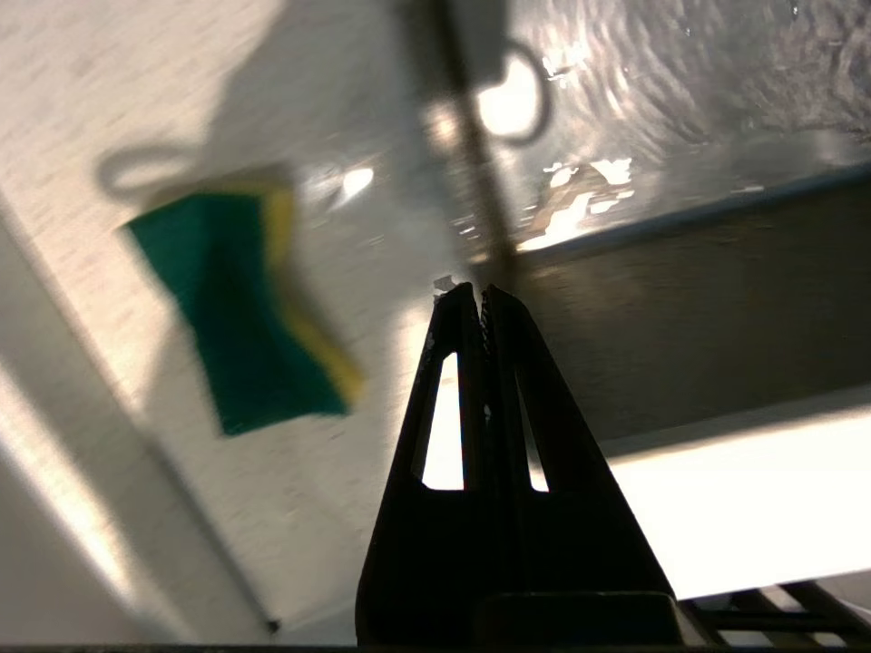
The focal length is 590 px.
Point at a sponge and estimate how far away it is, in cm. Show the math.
Location: (256, 388)
Edge pixels: (202, 192), (289, 418)
Span in the image = √((289 - 202)² + (418 - 192)²) = 242 px
Actual span ≈ 9.3 cm
Depth = focal length · actual span / span in the image = 590 · 9.3 / 242 = 22.7 cm
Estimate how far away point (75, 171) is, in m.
0.217
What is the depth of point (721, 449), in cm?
25.7
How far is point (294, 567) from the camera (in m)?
0.297
